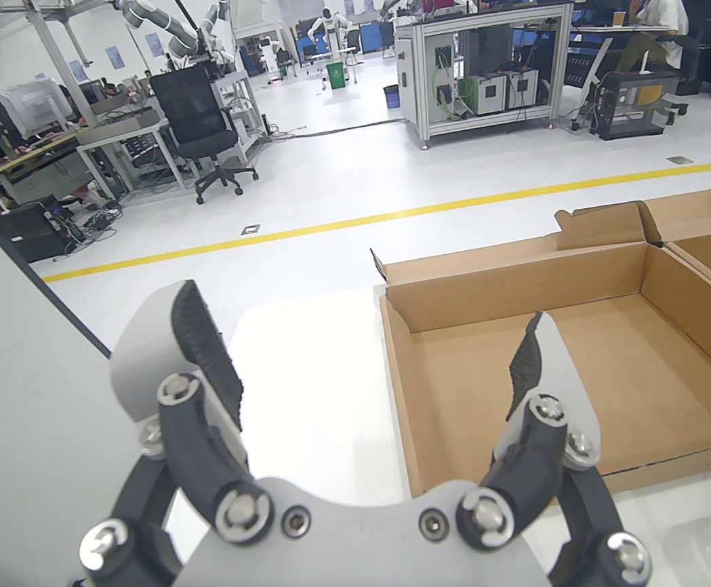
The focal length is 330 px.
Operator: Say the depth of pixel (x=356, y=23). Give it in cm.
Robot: It's roughly 543.8 cm from the lens.
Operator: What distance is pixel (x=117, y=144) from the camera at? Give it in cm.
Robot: Somewhere near 337.2 cm.
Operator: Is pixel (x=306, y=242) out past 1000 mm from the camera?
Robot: Yes.
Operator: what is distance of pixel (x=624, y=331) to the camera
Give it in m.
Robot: Estimated at 0.338 m.
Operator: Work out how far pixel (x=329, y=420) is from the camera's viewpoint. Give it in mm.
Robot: About 338 mm from the camera.
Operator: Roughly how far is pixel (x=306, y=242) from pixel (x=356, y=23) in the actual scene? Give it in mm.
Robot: Best guess: 5534 mm.
